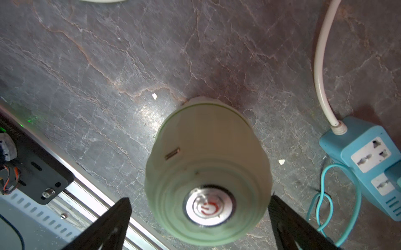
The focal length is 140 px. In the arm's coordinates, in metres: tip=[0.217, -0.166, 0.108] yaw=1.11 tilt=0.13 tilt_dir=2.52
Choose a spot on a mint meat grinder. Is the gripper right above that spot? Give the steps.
Mint meat grinder: at (206, 151)
Where the gripper would land: (199, 203)
Error right in the picture ≈ 0.004 m
Error up in the picture ≈ 0.043 m
Picture right, in the arm's axes = (cos(yaw), sin(yaw)) = (cos(1.11), sin(1.11)) = (0.445, 0.896)
Picture up, in the arm's axes = (-sin(yaw), cos(yaw)) = (-0.896, 0.445)
Move = error right * picture right + error up * picture up = 0.004 * (0.445, 0.896) + 0.043 * (-0.896, 0.445) = (-0.037, 0.023) m
Target = tip + move = (0.217, -0.166) + (-0.037, 0.023) = (0.180, -0.143) m
Length of the move = sqrt((-0.037)^2 + 0.023^2) = 0.044 m
Lined up (within 0.02 m)? 0.044 >= 0.02, so no
